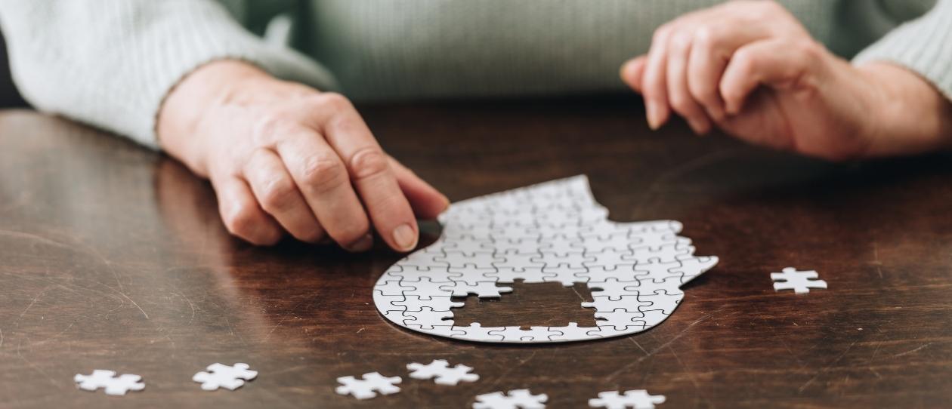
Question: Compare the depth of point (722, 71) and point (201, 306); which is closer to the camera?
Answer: Point (201, 306).

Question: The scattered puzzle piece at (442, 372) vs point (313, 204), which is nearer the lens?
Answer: The scattered puzzle piece at (442, 372).

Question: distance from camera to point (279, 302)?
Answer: 676 millimetres.

